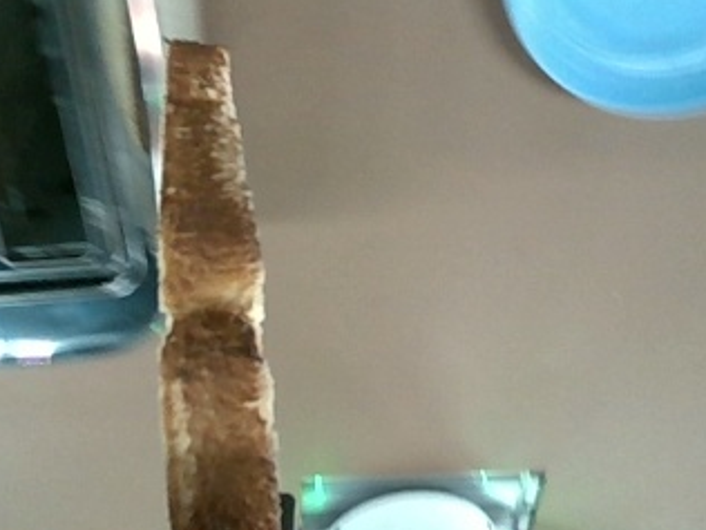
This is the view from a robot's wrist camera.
In this image, the depth of the point at 231,34 is roughly 18.3 in.
As the crow flies, the point at 159,479 to the point at 237,74 is 13.6 in.
In terms of distance to the camera, between the point at 644,285 and the point at 141,291 the larger belongs to the point at 644,285.
Of the two, the point at 159,479 and the point at 237,74, the one nearest the camera is the point at 237,74.
The camera sees the point at 231,441 at a depth of 5.3 in.
